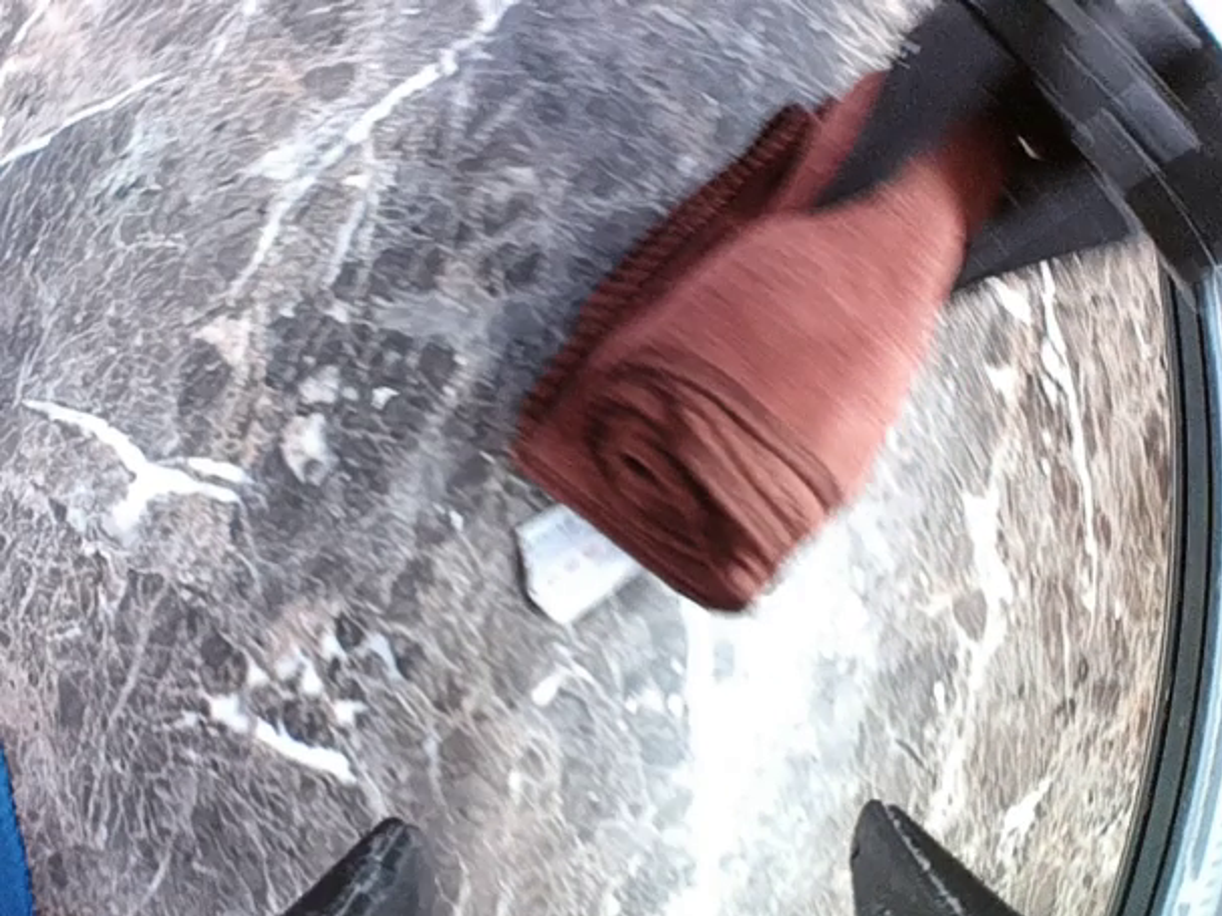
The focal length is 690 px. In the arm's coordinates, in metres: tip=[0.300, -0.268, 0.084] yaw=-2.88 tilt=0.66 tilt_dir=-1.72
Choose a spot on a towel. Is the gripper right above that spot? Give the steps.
Towel: at (713, 411)
Going straight down, the gripper lands at: (556, 758)
Error right in the image ≈ 0.018 m
Error up in the image ≈ 0.071 m
Image right, in the arm's axes = (cos(yaw), sin(yaw)) = (cos(-2.88), sin(-2.88)) = (-0.966, -0.259)
Image up, in the arm's axes = (-sin(yaw), cos(yaw)) = (0.259, -0.966)
Move = error right × image right + error up × image up = 0.018 × (-0.966, -0.259) + 0.071 × (0.259, -0.966) = (0.001, -0.073) m
Target = tip + move = (0.300, -0.268) + (0.001, -0.073) = (0.301, -0.341) m
Length of the move = √(0.001² + (-0.073)²) = 0.073 m
Lined up (within 0.02 m)? 0.073 ≥ 0.02, so no
